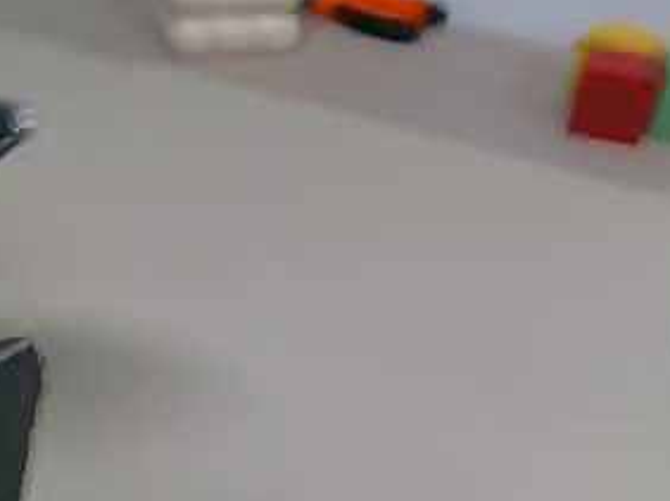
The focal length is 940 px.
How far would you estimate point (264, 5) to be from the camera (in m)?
0.629

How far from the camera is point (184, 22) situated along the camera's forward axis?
24.00 inches

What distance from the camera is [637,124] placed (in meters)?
0.538

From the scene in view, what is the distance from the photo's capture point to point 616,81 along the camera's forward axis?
0.529 m

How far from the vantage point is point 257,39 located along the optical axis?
0.634 meters

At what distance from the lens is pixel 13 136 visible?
18.1cm

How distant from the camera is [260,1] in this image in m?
0.623
